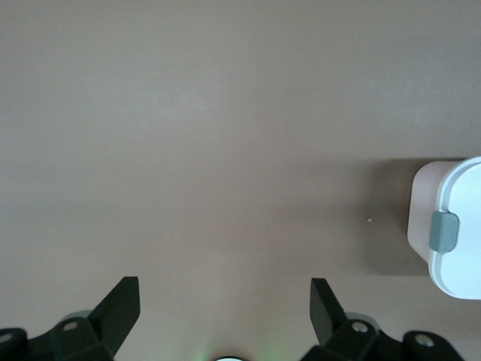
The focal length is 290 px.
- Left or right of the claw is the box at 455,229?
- That's right.
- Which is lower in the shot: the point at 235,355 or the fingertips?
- The point at 235,355 is lower in the shot.
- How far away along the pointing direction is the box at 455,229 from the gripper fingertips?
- Estimated 11.1in.
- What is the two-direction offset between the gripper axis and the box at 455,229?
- Move 13.4in right and 1.3in down.
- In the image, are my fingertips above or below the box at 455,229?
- In the image, the fingertips are below the box at 455,229.
